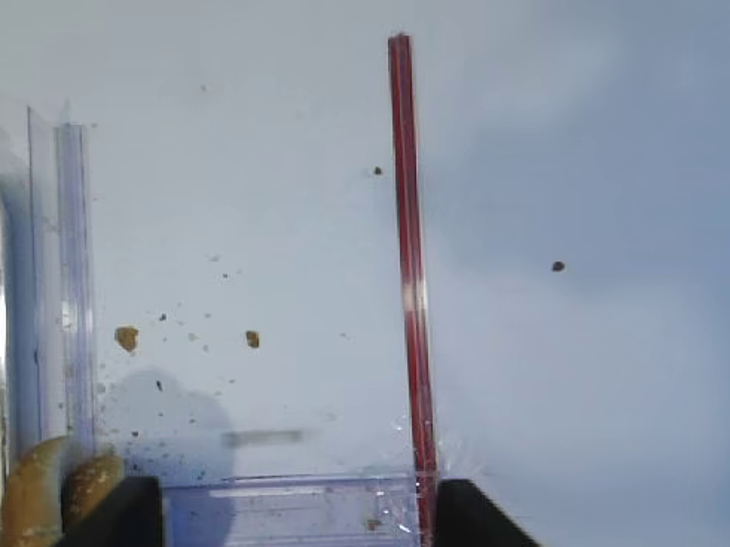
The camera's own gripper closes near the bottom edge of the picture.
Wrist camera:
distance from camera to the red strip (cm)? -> 35.6cm
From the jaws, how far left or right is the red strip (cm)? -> right: 5.1cm
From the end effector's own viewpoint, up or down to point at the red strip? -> up
